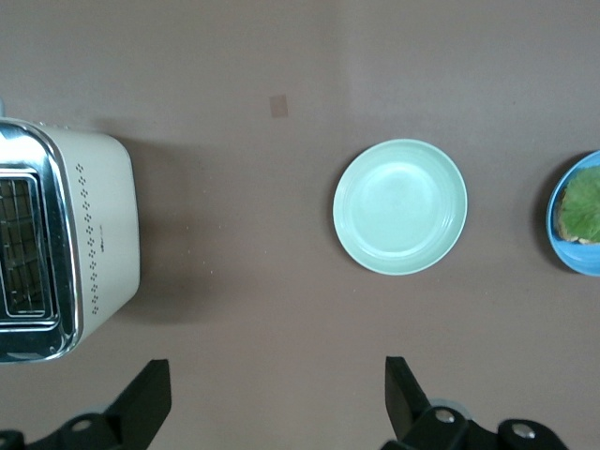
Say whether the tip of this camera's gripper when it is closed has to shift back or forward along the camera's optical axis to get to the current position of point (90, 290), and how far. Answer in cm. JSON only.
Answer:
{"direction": "forward", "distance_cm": 22.7}

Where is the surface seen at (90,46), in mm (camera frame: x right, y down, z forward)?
(-288, -248, 488)

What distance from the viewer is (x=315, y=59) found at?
50.6cm

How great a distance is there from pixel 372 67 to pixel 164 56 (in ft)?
0.950

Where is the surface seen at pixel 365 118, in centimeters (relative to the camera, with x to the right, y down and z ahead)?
(9.0, -16.0, 52.5)

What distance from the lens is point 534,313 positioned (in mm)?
596

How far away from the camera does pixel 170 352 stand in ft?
1.893

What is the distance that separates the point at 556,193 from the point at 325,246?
1.166 feet

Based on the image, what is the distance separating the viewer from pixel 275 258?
55.6 cm

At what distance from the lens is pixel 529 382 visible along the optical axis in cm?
62.0

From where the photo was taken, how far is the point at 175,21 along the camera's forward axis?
0.488m

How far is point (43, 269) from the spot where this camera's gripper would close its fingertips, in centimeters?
31.7

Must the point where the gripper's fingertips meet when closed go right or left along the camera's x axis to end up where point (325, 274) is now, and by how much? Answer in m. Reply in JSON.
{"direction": "right", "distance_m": 0.046}

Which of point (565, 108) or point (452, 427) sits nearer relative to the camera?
point (452, 427)

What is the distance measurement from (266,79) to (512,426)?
0.499m

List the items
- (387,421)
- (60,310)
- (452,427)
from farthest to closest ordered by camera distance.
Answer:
(387,421) > (60,310) > (452,427)

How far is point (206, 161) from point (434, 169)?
33.2 centimetres

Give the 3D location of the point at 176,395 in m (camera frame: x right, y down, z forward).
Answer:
(-0.207, 0.272, 0.591)

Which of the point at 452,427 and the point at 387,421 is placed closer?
the point at 452,427

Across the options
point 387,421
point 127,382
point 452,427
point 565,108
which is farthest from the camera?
point 387,421

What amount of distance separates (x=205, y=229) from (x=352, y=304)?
0.256m

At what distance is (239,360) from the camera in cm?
58.5

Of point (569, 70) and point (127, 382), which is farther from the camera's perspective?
point (127, 382)

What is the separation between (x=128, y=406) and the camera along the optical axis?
114mm

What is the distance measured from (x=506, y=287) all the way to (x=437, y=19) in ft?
1.382

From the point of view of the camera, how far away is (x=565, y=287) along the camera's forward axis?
0.590 meters

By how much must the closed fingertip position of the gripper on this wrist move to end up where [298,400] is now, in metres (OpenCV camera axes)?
(0.003, 0.225, 0.440)
